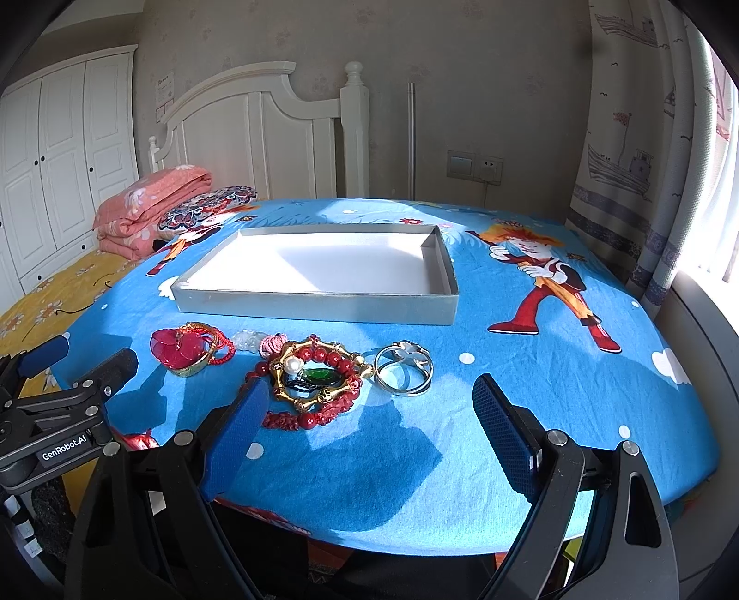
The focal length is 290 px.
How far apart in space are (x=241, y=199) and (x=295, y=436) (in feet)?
2.834

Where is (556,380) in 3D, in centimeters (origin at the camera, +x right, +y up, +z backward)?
(14.5, -5.9, -18.5)

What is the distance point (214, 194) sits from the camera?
88.7 centimetres

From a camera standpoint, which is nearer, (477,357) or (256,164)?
(477,357)

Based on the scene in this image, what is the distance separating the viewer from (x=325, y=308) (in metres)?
0.244

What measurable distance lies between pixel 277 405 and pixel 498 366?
0.546 feet

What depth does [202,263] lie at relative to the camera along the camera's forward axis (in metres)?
0.308

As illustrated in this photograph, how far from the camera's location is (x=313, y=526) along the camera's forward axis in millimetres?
113

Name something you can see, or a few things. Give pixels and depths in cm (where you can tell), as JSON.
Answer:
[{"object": "white jade charm", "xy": [246, 340], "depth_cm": 21.9}, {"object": "dark red bead bracelet", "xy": [295, 420]}, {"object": "shallow grey box", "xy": [314, 304], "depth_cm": 24.2}, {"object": "red leaf ornament", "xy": [184, 348], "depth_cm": 19.5}, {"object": "gold bamboo bangle", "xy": [319, 376]}, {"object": "table", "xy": [493, 350], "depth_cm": 21.8}]

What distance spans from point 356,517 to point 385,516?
1.5cm

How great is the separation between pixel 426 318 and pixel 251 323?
0.161 meters

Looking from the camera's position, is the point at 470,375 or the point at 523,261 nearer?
the point at 470,375

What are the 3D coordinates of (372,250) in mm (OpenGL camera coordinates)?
(0, 70, -365)

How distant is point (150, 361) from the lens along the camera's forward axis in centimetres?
20.8

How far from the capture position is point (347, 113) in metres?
0.759

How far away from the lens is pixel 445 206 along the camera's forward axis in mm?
561

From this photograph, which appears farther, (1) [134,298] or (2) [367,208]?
(2) [367,208]

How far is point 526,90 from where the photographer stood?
559mm
